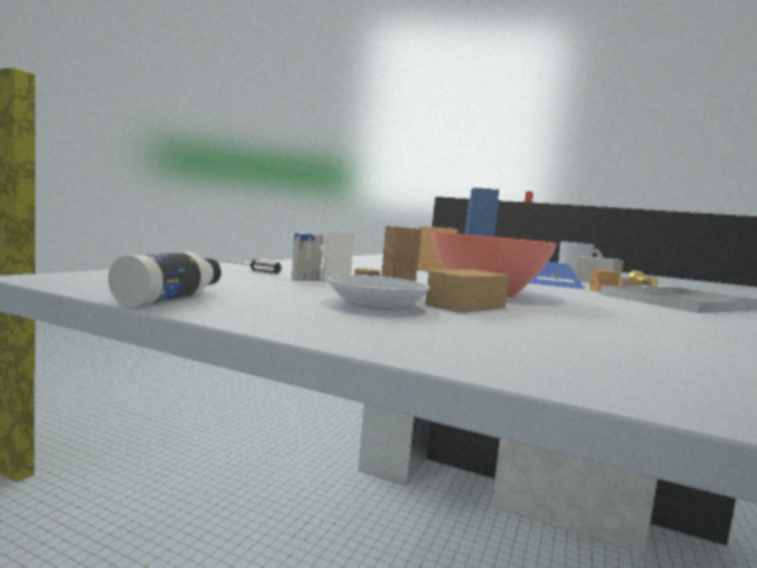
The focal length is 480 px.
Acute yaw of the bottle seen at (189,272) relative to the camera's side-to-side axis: 75 degrees
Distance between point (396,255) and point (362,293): 0.137 metres
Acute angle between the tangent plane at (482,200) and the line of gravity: 0 degrees
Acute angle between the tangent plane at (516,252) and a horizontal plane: 71 degrees
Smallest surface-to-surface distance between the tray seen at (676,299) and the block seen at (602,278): 0.010 metres
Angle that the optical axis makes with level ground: 7 degrees
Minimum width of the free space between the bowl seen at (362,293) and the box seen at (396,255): 0.016 metres
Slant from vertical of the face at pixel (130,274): 0 degrees
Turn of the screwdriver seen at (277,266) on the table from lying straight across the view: 17 degrees
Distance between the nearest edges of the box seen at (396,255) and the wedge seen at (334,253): 0.088 metres
